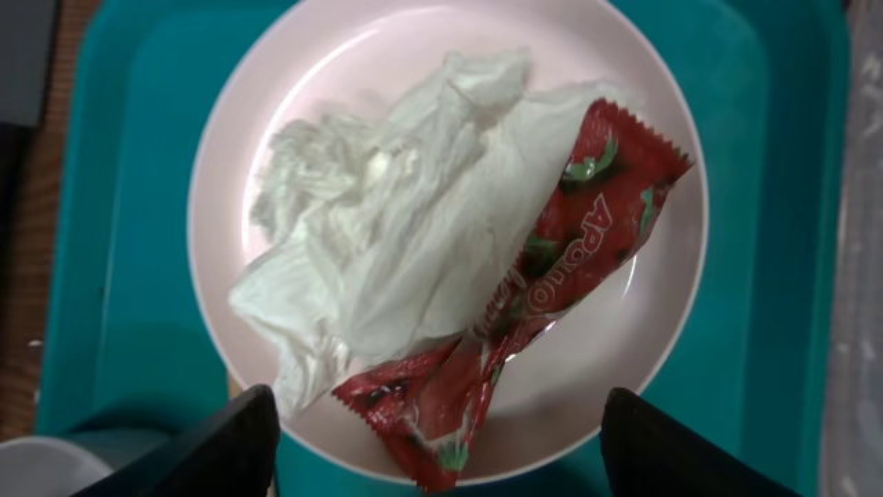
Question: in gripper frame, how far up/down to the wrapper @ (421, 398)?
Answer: It's 3.4 centimetres down in the gripper's frame.

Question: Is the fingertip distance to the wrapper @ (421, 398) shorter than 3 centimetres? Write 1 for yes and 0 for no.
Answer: 0

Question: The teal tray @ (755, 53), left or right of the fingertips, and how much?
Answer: From here, 10.6 centimetres right.

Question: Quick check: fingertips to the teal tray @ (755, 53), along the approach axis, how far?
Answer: 9.1 centimetres.

